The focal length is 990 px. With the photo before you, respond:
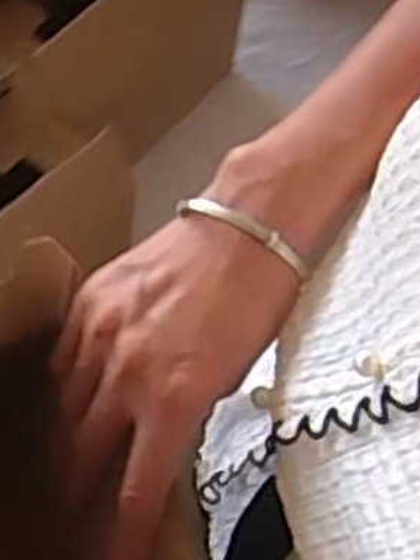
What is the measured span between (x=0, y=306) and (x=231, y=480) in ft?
0.487

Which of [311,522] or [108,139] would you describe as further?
[108,139]

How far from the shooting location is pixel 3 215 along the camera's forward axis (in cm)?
64.9

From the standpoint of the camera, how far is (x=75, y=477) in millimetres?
469

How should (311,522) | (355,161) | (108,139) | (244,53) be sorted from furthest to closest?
(244,53) → (108,139) → (355,161) → (311,522)

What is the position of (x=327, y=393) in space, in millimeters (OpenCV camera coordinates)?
(44, 42, 394)

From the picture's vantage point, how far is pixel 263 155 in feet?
1.462

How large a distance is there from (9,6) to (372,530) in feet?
1.811

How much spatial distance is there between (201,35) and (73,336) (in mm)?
481

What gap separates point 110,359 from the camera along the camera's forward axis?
42.1 centimetres

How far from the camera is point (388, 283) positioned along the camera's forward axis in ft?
1.192

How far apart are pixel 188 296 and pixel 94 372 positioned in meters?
0.054

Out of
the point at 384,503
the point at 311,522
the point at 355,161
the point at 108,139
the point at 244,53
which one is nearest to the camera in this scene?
the point at 384,503

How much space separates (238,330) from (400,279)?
9.0 centimetres

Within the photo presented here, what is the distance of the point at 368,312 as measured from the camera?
14.97 inches

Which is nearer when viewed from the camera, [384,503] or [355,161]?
[384,503]

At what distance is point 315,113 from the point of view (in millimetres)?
459

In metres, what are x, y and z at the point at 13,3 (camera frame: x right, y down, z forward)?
(-0.156, -0.219, 0.764)

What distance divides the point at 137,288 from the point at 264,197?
68mm

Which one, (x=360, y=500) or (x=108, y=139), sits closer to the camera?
(x=360, y=500)

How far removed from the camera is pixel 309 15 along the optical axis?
100.4cm

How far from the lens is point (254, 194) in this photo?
1.429 feet

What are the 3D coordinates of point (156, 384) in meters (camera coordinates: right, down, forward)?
(-0.022, 0.041, 0.405)
